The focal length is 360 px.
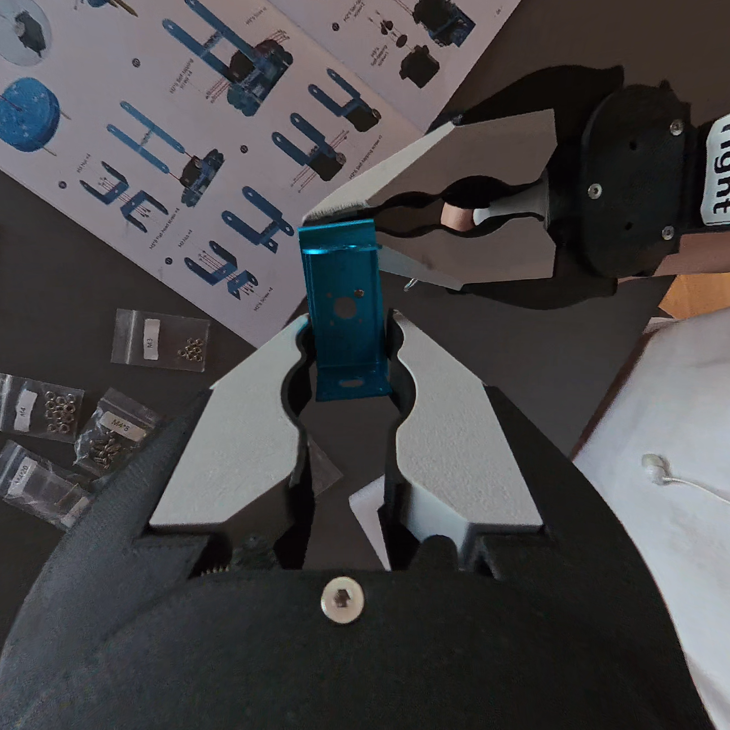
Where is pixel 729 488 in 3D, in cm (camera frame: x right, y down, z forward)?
(22.7, 7.6, 23.7)

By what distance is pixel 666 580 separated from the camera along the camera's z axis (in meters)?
0.257

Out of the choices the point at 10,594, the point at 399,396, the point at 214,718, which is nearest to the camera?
the point at 214,718

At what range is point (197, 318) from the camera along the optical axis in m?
0.264

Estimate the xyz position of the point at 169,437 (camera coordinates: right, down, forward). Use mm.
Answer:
(-44, 16, 80)

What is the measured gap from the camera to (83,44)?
22.2 cm

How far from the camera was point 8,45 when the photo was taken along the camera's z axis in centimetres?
21.9

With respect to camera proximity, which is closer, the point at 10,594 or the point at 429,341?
the point at 429,341

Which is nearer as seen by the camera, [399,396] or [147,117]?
[399,396]

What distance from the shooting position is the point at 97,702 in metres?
0.043

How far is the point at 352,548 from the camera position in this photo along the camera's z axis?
30.6 centimetres

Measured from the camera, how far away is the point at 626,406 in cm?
29.9

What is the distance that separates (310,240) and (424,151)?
0.182 feet

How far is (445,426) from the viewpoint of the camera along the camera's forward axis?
0.084 meters

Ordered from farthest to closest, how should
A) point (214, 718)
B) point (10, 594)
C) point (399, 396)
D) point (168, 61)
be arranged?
point (10, 594) > point (168, 61) > point (399, 396) > point (214, 718)

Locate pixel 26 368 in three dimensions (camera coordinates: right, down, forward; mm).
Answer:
(-242, 2, 251)

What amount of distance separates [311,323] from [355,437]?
0.614 ft

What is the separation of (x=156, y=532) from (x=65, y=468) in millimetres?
274

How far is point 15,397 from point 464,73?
0.407 m

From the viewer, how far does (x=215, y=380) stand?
272mm

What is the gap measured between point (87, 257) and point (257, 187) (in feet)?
0.429

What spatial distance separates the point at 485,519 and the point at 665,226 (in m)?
0.164

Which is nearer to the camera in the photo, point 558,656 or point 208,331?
point 558,656
